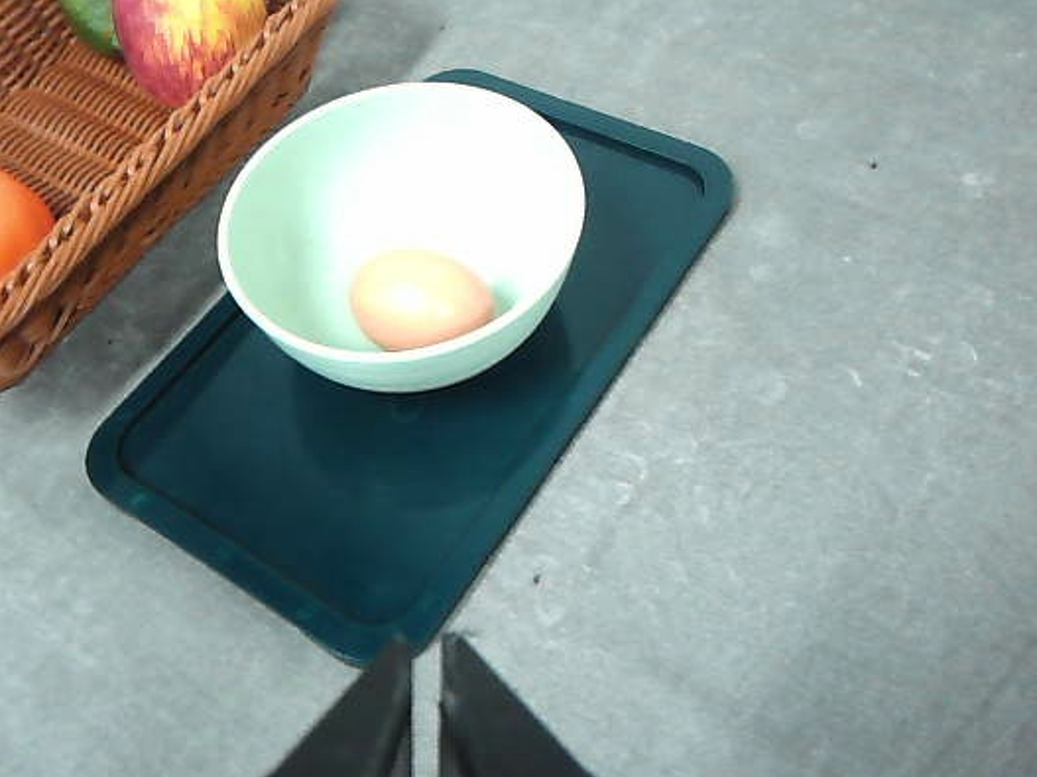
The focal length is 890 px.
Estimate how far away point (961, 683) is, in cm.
28.0
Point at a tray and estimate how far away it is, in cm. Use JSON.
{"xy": [353, 504], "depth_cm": 33.4}
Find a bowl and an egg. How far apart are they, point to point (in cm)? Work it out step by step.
Bowl: at (453, 170), depth ≈ 36.4 cm
Egg: at (414, 298), depth ≈ 32.9 cm
Gap across the image ≈ 6.0 cm
Depth gap = 36.4 − 32.9 = 3.5 cm
Straight-line distance = √(gap across the image² + depth gap²) = √(6.0² + 3.5²) = 6.9 cm
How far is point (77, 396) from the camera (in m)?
0.380
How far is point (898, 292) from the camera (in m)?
0.353
